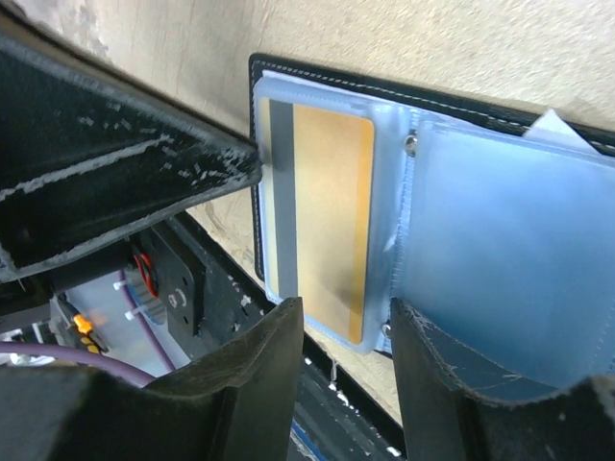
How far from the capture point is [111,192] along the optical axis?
13.7 centimetres

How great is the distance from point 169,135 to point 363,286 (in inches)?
3.16

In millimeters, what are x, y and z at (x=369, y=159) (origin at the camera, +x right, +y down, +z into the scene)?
(19, -21, 124)

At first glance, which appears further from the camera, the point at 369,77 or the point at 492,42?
the point at 369,77

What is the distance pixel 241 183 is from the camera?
0.151 metres

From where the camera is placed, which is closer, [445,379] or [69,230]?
[445,379]

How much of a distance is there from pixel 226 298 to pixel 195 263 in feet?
0.096

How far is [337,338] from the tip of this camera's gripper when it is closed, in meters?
0.026

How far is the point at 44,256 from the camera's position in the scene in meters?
0.128

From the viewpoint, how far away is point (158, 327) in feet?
1.261

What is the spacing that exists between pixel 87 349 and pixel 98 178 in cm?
54.5

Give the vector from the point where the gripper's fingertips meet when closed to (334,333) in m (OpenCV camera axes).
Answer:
(-0.002, 0.014, 0.021)

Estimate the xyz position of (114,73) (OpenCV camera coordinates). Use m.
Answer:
(-0.057, -0.047, 0.131)

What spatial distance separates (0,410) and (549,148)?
10.4 centimetres

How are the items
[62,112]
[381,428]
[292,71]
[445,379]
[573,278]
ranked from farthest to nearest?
1. [381,428]
2. [292,71]
3. [62,112]
4. [573,278]
5. [445,379]

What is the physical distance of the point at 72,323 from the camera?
25.20 inches

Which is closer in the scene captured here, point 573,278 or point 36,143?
point 573,278

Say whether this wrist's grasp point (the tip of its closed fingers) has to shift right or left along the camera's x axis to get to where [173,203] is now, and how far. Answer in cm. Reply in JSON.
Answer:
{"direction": "left", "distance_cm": 5.8}

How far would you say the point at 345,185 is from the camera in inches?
5.36

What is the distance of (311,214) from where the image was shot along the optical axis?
0.506 ft

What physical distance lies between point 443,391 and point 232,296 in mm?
201

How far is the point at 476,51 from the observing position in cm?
9.9

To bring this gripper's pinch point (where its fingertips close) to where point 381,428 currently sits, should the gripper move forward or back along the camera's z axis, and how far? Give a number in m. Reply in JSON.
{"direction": "forward", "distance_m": 0.042}

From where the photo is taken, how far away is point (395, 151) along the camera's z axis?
0.401ft

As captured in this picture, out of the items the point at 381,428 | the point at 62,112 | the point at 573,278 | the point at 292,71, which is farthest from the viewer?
the point at 381,428

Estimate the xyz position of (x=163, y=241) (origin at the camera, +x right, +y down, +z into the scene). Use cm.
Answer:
(-9.2, 0.7, 28.1)
